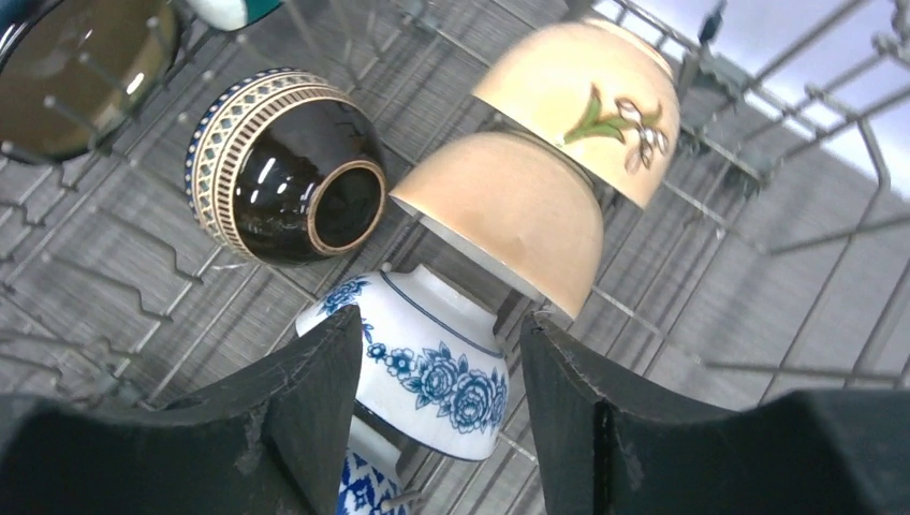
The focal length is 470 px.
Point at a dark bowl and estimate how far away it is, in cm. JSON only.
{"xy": [285, 176], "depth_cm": 21.5}
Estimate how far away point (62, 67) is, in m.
0.22
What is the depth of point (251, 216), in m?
0.22
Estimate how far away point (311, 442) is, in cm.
9.4
